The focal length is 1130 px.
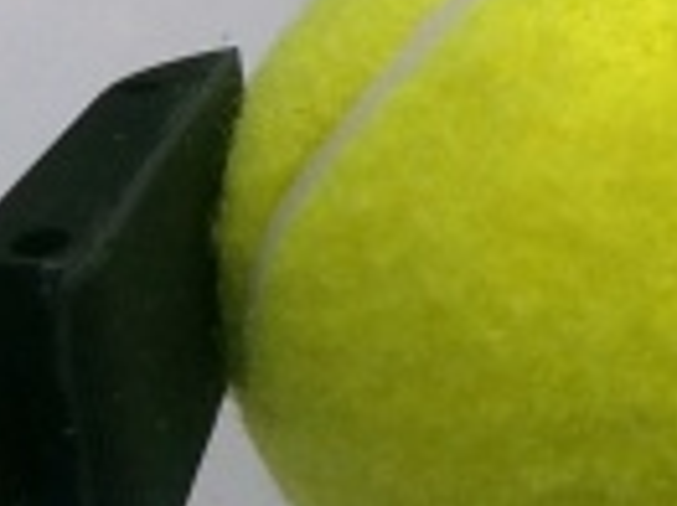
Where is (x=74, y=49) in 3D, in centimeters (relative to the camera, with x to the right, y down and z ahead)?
(-8.1, -6.5, 37.6)

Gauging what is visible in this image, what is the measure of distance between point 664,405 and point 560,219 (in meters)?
0.014

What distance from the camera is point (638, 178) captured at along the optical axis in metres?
0.072

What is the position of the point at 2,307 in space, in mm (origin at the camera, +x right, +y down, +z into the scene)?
(-22, 4, 80)

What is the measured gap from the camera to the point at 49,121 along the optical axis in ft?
1.162

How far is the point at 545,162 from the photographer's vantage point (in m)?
0.074

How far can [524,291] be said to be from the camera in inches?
2.93

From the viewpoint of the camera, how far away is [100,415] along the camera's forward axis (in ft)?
0.270

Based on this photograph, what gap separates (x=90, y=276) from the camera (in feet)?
0.259

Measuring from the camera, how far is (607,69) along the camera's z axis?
7.3 cm

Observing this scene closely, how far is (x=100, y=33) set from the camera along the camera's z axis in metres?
0.380

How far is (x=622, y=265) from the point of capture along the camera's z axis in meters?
0.072

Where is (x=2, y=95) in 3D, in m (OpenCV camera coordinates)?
(-0.099, -0.048, 0.362)
